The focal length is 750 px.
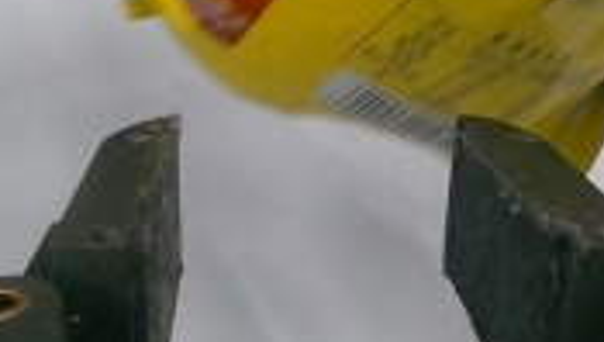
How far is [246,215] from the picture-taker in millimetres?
208

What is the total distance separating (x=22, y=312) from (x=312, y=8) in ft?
0.259

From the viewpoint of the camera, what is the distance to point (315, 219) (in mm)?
206

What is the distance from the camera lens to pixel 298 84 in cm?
14.1

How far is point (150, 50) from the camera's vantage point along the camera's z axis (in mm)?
255

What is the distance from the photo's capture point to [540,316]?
8.0 cm

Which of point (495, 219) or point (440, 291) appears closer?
point (495, 219)

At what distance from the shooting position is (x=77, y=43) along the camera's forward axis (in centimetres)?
26.1

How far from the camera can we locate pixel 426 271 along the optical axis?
193mm

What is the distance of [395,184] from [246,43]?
0.086m

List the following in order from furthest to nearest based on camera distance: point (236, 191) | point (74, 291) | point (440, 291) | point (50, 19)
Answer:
point (50, 19), point (236, 191), point (440, 291), point (74, 291)

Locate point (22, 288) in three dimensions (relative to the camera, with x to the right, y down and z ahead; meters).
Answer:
(-0.027, 0.011, 0.071)

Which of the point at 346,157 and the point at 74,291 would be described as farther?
the point at 346,157

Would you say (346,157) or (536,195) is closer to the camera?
(536,195)

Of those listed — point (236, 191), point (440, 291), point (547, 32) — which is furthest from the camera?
point (236, 191)

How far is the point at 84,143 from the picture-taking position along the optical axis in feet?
0.758

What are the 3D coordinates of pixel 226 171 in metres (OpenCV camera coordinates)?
(-0.022, 0.000, 0.219)

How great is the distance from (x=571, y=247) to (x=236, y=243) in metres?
0.136

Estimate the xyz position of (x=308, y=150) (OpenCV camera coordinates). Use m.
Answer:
(0.002, -0.006, 0.221)

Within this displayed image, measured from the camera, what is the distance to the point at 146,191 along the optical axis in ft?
0.280

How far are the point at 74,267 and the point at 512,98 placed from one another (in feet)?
0.295

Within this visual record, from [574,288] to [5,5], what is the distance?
0.258m

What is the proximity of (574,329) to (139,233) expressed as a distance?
45 millimetres
